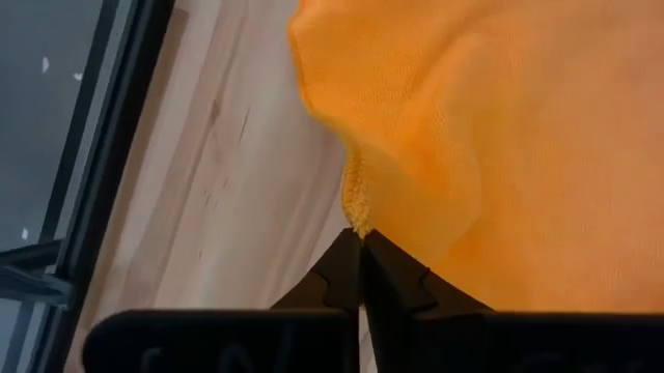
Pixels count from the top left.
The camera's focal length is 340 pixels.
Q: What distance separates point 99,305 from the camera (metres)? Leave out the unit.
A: 0.298
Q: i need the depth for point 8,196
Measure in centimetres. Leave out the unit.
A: 140.8
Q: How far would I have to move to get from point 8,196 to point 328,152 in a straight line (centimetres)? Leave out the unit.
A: 180.4
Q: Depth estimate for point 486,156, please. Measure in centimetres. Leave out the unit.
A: 21.2
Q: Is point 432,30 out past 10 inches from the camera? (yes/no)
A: no
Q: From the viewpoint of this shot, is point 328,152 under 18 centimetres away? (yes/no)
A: no
